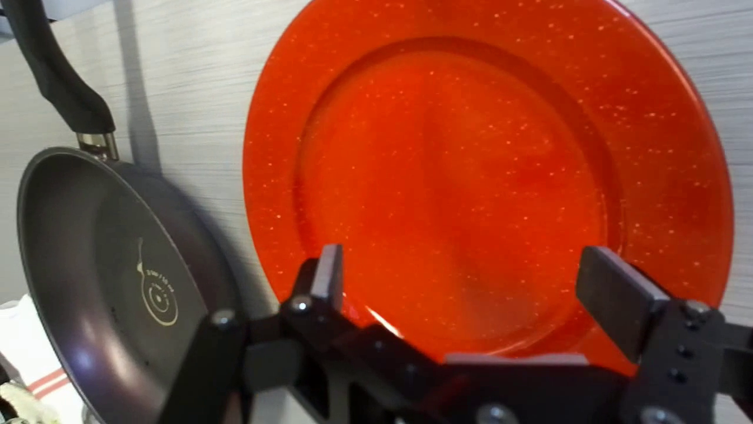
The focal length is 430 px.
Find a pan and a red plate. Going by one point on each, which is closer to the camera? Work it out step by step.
Pan: at (129, 277), depth ≈ 46.5 cm
Red plate: at (482, 136), depth ≈ 21.9 cm
Comparison: 21.9 < 46.5
Closer to the camera: red plate
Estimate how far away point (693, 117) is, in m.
0.159
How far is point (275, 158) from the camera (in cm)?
28.2
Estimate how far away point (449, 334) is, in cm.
26.0
